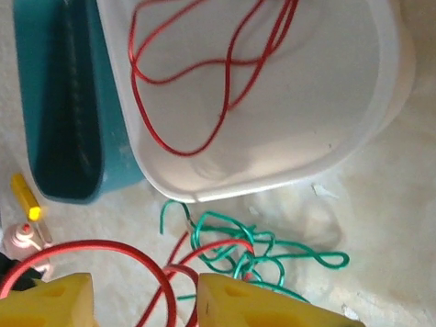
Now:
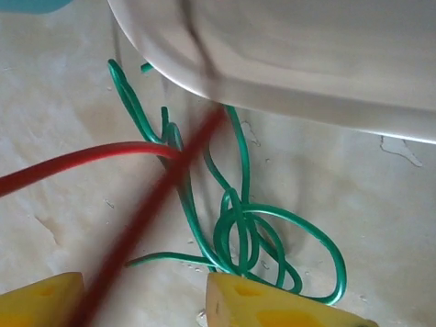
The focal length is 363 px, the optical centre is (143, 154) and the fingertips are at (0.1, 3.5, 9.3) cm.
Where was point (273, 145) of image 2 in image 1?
[268, 212]
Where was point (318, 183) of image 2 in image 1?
[296, 226]
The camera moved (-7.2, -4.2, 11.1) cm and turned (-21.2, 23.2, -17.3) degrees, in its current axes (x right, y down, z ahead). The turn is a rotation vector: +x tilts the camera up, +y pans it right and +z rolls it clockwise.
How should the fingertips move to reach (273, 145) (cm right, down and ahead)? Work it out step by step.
Match in image 1: (268, 212)
Lens distortion: small
With the camera's turn undone = (268, 212) rotated by (21.2, -23.2, 17.3) degrees = (115, 88)
Parallax in x = 115 − 273 = -158 px
Pixels from centre = 115 − 143 = -28 px
Depth = (focal length × move right − pixels from centre × move ahead) / parallax = (363 × (-7.2) − (-28) × 11.1) / (-158) = (-2613.6 − (-310.8)) / (-158) = -2302.8 / (-158) = 14.6 cm
Right of the camera = (x − centre x) × depth / focal length = (273 − 143) × 14.6 / 363 = 5.2 cm
Down from the camera = (y − centre y) × depth / focal length = (145 − 154) × 14.6 / 363 = -0.4 cm
Offset = (right, down, depth) − fingertips = (5.2, -0.4, 14.6) − (0.1, 3.5, 9.3) = (5.1, -3.9, 5.3) cm
Would the fingertips close on that exact spot? no
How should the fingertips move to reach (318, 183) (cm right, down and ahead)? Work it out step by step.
Match in image 1: (296, 226)
Lens distortion: small
With the camera's turn undone = (296, 226) rotated by (21.2, -23.2, 17.3) degrees = (134, 107)
Parallax in x = 134 − 318 = -184 px
Pixels from centre = 134 − 143 = -9 px
Depth = (focal length × move right − pixels from centre × move ahead) / parallax = (363 × (-7.2) − (-9) × 11.1) / (-184) = (-2613.6 − (-99.9)) / (-184) = -2513.7 / (-184) = 13.7 cm
Right of the camera = (x − centre x) × depth / focal length = (318 − 143) × 13.7 / 363 = 6.6 cm
Down from the camera = (y − centre y) × depth / focal length = (183 − 154) × 13.7 / 363 = 1.1 cm
Offset = (right, down, depth) − fingertips = (6.6, 1.1, 13.7) − (0.1, 3.5, 9.3) = (6.5, -2.4, 4.4) cm
Would the fingertips close on that exact spot? no
